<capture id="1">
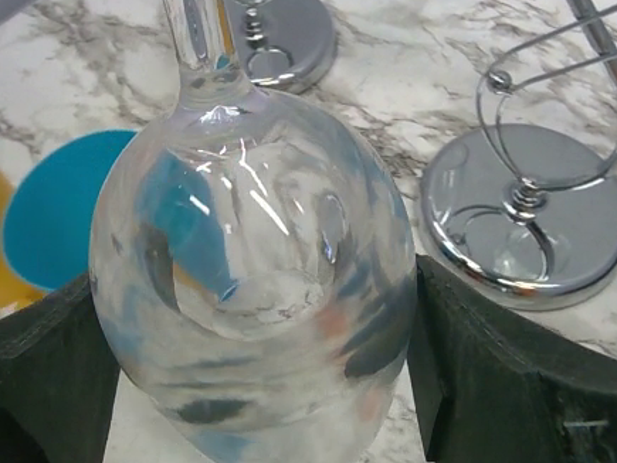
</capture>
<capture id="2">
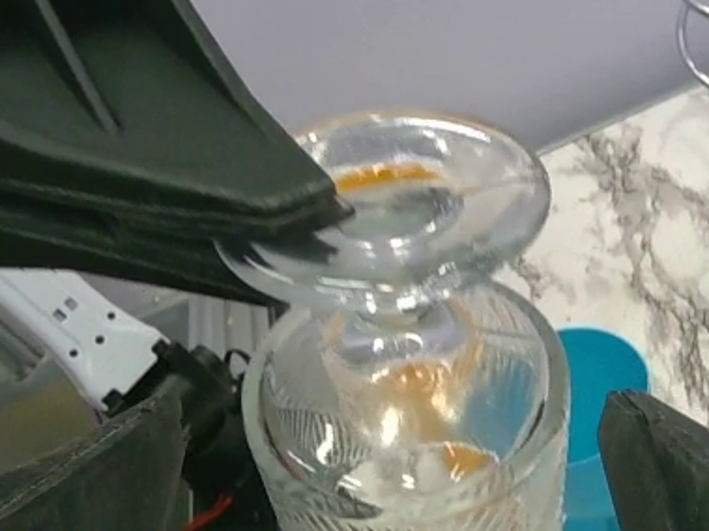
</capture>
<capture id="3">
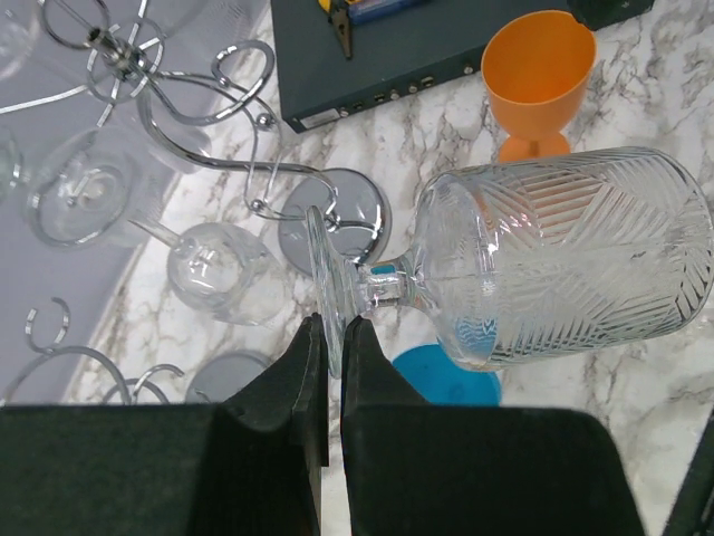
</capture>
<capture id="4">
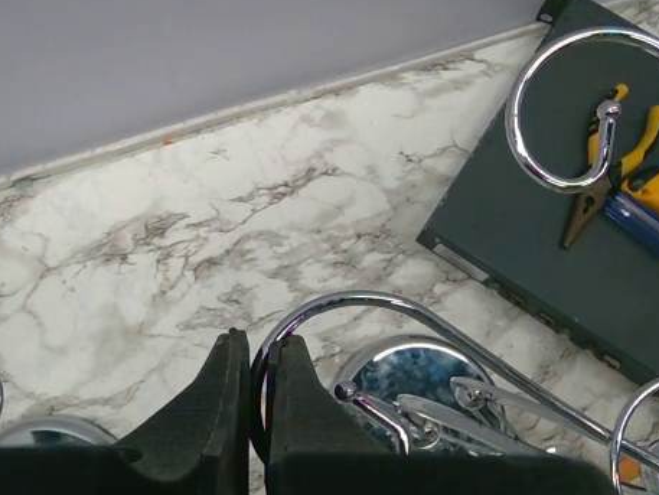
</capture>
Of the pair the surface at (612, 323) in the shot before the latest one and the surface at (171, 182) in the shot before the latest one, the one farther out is the surface at (171, 182) in the shot before the latest one.
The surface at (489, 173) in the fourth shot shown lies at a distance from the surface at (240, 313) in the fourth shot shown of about 9.6 inches.
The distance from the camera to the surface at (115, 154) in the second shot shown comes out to 4.6 inches.
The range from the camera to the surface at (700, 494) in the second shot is 3.8 inches.
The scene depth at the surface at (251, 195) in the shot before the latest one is 24.1 inches.
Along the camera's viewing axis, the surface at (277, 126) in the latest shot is 21.1 inches out.
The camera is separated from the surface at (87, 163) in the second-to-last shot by 8.8 inches.
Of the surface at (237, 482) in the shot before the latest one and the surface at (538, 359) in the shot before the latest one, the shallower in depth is the surface at (237, 482) in the shot before the latest one.
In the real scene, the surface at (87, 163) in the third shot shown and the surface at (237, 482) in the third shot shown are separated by 9.2 inches, point to point.
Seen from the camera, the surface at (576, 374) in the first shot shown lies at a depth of 2.9 inches.
